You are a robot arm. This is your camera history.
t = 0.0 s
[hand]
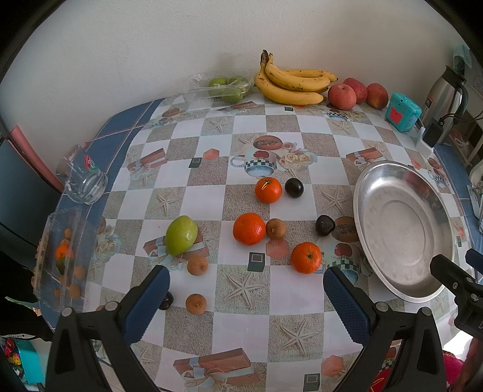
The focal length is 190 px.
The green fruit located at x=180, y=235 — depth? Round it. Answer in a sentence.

The distance from the camera to the green fruit located at x=180, y=235 is 0.22 meters.

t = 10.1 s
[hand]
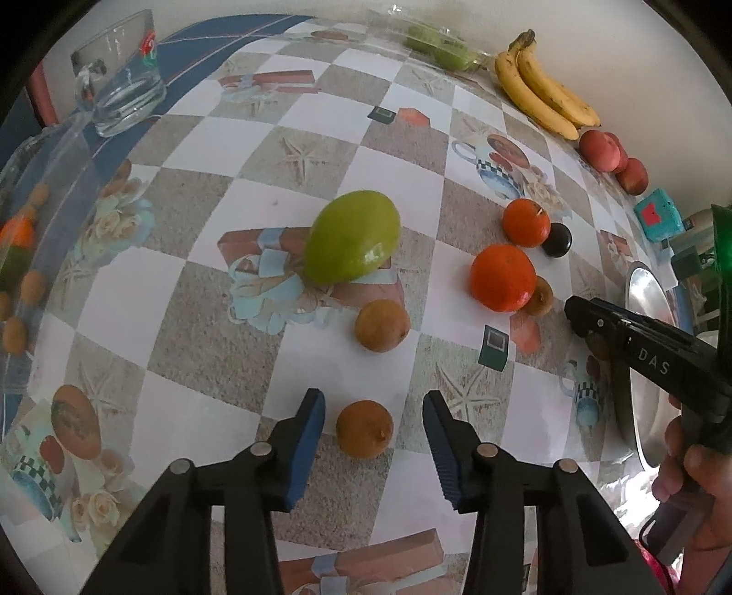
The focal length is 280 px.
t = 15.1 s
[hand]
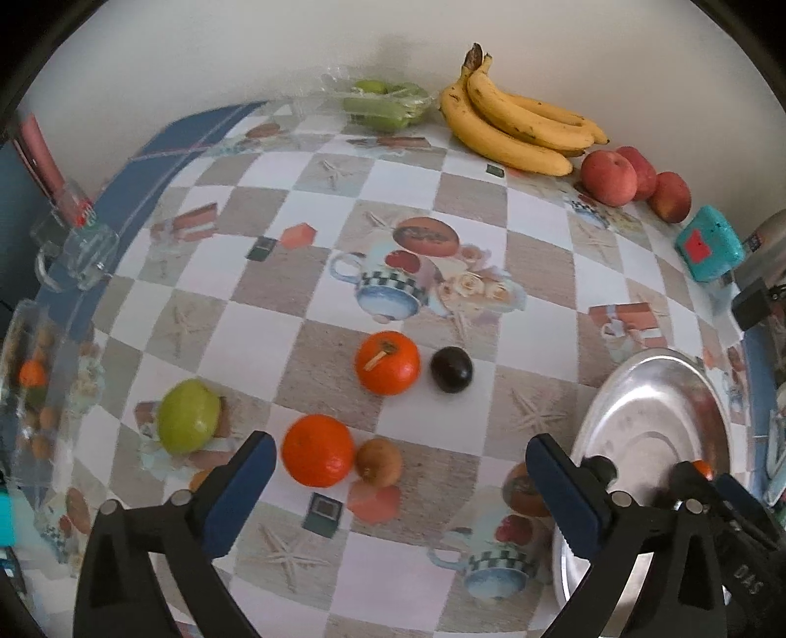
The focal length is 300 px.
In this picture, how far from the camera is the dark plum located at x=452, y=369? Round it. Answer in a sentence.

In camera coordinates, the dark plum located at x=452, y=369 has a depth of 0.17 meters.

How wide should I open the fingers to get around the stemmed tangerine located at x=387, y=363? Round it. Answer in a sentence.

The width of the stemmed tangerine located at x=387, y=363 is 0.04 meters.

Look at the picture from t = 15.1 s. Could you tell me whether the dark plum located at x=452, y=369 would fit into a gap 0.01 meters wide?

No.

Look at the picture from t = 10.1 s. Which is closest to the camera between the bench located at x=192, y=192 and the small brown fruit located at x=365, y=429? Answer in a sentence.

Of the small brown fruit located at x=365, y=429 and the bench located at x=192, y=192, the one nearer the lens is the small brown fruit.

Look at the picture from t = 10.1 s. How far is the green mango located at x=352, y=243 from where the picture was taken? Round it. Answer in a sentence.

From where the picture was taken, the green mango located at x=352, y=243 is about 0.12 meters away.

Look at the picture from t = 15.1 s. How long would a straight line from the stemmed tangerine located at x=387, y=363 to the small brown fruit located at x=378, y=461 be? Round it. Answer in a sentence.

The stemmed tangerine located at x=387, y=363 and the small brown fruit located at x=378, y=461 sit about 0.05 meters from each other.

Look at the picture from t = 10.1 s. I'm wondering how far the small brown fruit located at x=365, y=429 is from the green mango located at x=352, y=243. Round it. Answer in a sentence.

A straight line from the green mango located at x=352, y=243 to the small brown fruit located at x=365, y=429 would be 0.08 meters long.

